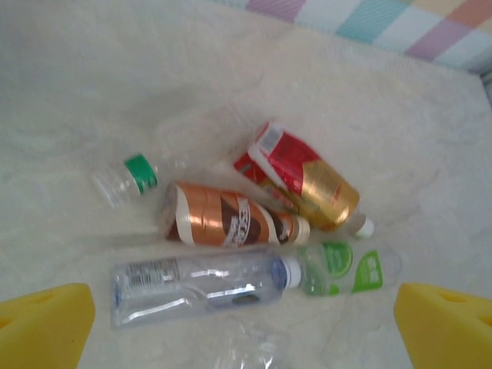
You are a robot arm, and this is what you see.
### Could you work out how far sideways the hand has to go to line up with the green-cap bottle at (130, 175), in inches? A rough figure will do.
Left 4 in.

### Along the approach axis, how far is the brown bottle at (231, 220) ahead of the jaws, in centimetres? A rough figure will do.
About 17 cm.

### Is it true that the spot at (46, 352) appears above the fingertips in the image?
No.

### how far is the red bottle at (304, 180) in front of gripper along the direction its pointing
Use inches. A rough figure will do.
About 9 in.

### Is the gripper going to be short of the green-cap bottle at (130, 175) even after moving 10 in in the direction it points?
No.

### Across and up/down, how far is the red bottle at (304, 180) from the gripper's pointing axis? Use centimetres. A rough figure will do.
Right 7 cm; down 6 cm.

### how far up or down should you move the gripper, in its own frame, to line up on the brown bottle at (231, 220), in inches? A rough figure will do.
Down 3 in.

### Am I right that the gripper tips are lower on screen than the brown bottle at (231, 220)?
Yes.

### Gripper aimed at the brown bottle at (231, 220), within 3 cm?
No.

